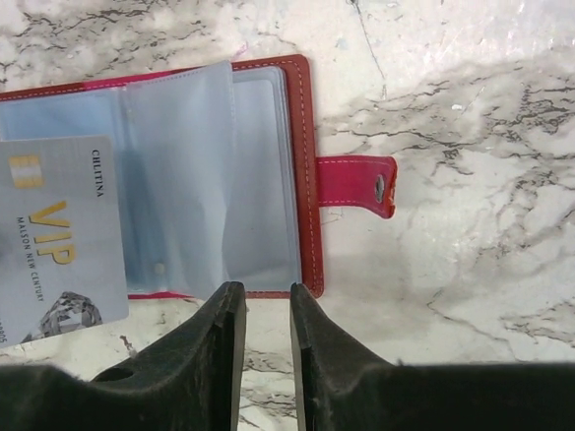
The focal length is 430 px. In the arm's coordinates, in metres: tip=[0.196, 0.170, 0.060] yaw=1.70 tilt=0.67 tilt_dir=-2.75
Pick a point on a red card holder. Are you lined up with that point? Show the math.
Red card holder: at (341, 181)
Going straight down, the gripper lands at: (289, 259)
Gap right in the picture ~ 0.022 m
Gap up in the picture ~ 0.035 m
Picture right, in the arm's axes = (cos(yaw), sin(yaw)) = (cos(1.70), sin(1.70)) = (-0.129, 0.992)
Picture up, in the arm's axes = (-sin(yaw), cos(yaw)) = (-0.992, -0.129)
Move = gap right * picture right + gap up * picture up = 0.022 * (-0.129, 0.992) + 0.035 * (-0.992, -0.129) = (-0.038, 0.017) m
Target = tip + move = (0.196, 0.170) + (-0.038, 0.017) = (0.158, 0.187) m
Length of the move = sqrt((-0.038)**2 + 0.017**2) = 0.042 m
Lined up (within 0.02 m)? 0.042 >= 0.02, so no
